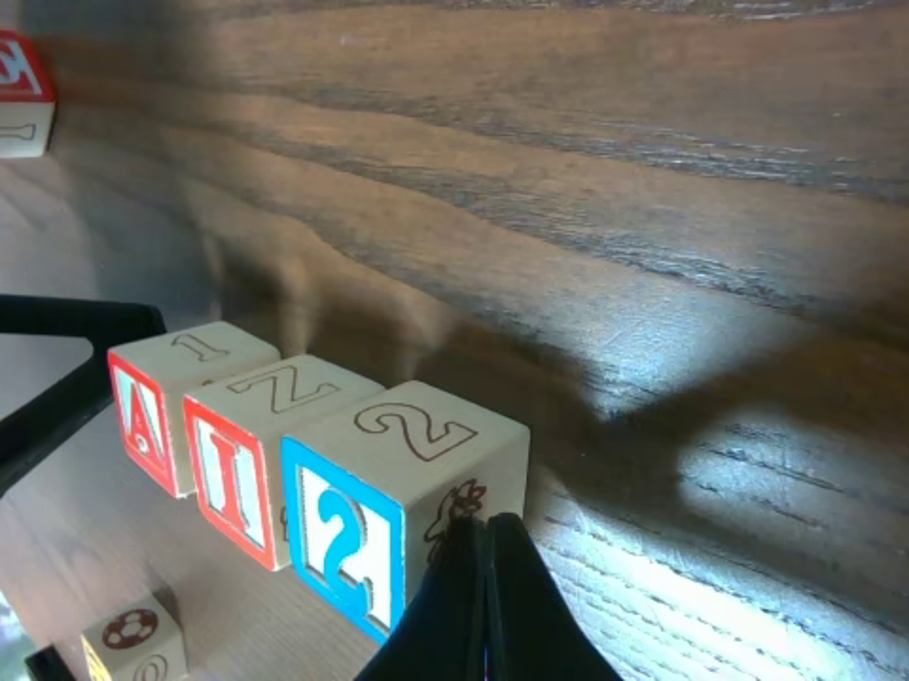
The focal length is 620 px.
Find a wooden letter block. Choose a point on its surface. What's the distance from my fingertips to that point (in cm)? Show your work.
Where the fingertips would meet: pixel (476, 563), depth ~ 9.5 cm
Wooden letter block: pixel (245, 409), depth ~ 11.6 cm
Ahead = object depth - fingertip depth = 11.6 - 9.5 = 2.1 cm
Right of the fingertips ~ -4.4 cm
Down from the fingertips ~ -2.1 cm
Straight-line distance = sqrt(ahead**2 + right**2 + down**2) = sqrt(2.1**2 + (-4.4)**2 + (-2.1)**2) = 5.3 cm
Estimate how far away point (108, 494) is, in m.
0.288
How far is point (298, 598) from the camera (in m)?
0.183
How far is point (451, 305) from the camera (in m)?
0.110
